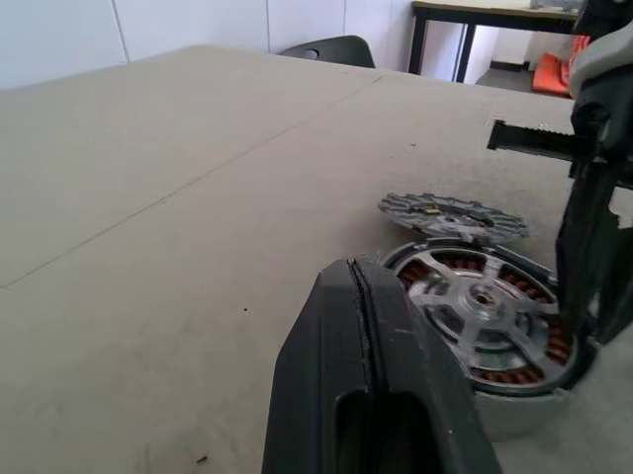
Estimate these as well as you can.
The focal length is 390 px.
The range from the camera to the lid at pixel (x=453, y=213) is two hundred forty-one millimetres.
From where the picture was taken, point (x=23, y=234) is about two hundred fifty millimetres away.
Ranking point (x=348, y=348) and point (x=396, y=76) by depth, the farther comes out as point (x=396, y=76).
Between point (x=475, y=92) and point (x=459, y=263), the object deeper in the scene is point (x=475, y=92).
